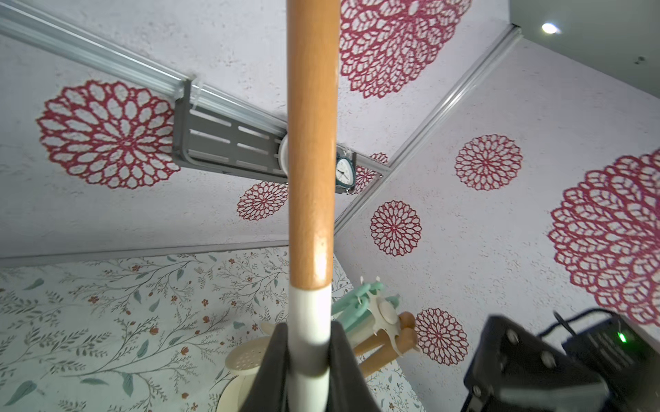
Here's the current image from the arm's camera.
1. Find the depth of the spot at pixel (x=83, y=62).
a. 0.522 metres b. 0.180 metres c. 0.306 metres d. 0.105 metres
c
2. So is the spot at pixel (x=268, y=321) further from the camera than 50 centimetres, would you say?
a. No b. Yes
b
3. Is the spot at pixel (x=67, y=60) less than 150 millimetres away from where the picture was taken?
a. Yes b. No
b
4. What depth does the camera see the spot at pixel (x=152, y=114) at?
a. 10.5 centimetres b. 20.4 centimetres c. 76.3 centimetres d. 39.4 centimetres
d
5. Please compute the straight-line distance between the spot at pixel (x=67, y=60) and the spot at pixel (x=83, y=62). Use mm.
18 millimetres.
